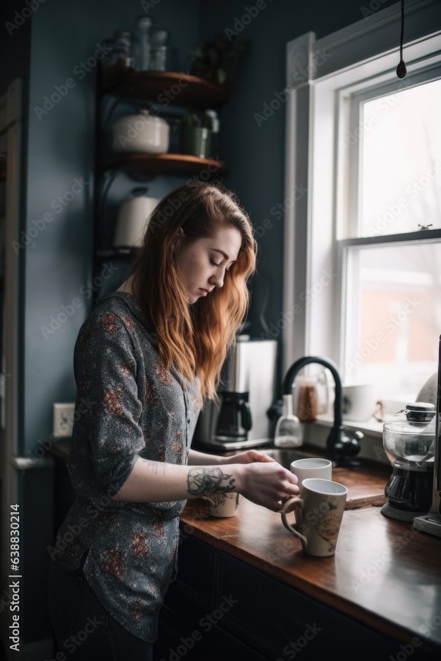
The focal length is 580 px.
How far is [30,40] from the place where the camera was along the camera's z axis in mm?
2178

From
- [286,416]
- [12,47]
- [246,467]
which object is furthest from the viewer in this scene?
[12,47]

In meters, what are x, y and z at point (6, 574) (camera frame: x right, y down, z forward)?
(-0.89, 1.01, 2.41)

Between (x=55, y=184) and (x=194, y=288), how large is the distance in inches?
46.7

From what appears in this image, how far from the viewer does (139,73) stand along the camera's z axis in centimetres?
218

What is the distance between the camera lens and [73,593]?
1179mm

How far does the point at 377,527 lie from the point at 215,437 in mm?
779

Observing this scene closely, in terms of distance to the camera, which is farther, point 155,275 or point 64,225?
point 64,225

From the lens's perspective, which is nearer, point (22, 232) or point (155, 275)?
point (155, 275)

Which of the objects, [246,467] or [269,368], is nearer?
[246,467]

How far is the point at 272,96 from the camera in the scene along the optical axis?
225 centimetres

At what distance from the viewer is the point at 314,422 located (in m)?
2.06

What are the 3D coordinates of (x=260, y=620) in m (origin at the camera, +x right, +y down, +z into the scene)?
(0.08, 0.58, 1.17)

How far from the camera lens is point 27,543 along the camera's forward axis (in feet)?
7.39

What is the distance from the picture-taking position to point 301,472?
1.31m

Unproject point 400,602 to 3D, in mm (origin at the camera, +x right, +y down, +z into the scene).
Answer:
(301, 454, 971)

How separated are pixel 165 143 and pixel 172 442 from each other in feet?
4.83

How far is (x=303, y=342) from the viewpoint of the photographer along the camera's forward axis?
2105 mm

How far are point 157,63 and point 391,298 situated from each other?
1.28m

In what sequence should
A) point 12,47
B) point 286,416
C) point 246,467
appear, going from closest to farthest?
point 246,467
point 286,416
point 12,47

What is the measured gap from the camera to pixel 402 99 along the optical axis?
194 cm

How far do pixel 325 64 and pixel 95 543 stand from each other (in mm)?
1671

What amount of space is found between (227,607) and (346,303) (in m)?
1.23
